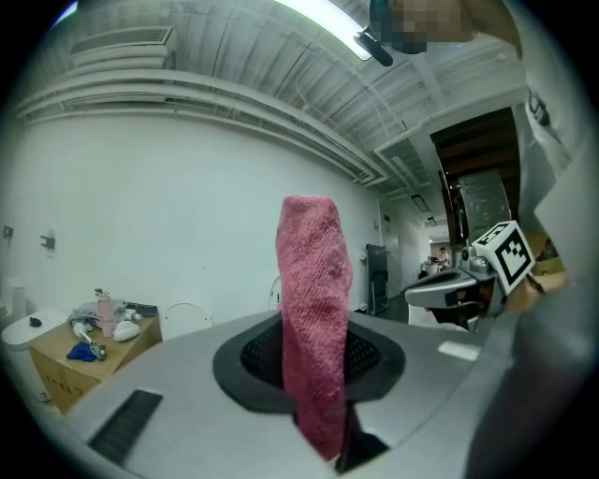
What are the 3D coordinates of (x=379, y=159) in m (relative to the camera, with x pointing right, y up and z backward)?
(1.228, 1.235, -1.872)

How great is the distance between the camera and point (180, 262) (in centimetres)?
91.7

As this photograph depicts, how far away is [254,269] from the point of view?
4.083 feet

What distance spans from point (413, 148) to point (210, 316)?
122.93 inches

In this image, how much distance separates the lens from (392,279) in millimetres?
2695

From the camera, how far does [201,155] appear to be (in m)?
1.05

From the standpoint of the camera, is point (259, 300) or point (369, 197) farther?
point (369, 197)

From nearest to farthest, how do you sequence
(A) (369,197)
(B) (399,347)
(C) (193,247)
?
(B) (399,347) → (C) (193,247) → (A) (369,197)

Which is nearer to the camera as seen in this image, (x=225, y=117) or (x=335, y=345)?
(x=335, y=345)

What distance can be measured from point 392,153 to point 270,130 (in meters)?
1.75

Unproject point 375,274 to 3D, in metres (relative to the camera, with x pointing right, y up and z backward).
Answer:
(1.129, -0.544, -1.950)

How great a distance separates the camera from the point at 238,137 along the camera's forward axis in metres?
1.25

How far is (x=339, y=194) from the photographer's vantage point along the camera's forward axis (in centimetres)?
198.8

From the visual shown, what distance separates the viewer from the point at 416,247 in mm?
3865

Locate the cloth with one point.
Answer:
[314,282]

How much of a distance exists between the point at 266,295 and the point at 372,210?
2.35m

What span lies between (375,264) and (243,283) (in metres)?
1.84

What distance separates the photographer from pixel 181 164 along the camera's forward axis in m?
0.95
